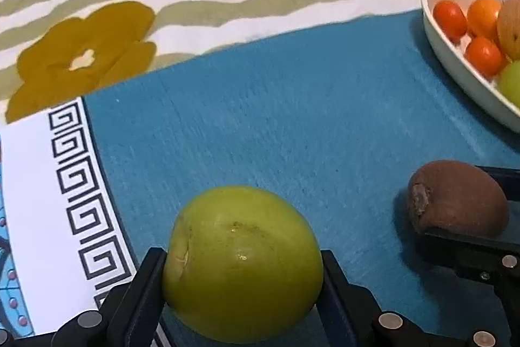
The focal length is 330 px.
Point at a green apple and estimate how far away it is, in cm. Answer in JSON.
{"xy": [242, 273], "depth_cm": 8.5}
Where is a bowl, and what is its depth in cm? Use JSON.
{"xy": [491, 100], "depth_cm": 19.1}
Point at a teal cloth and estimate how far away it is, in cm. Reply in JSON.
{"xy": [325, 117], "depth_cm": 20.0}
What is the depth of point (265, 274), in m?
0.086
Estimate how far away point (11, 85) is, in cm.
43.7
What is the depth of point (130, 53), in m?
0.458
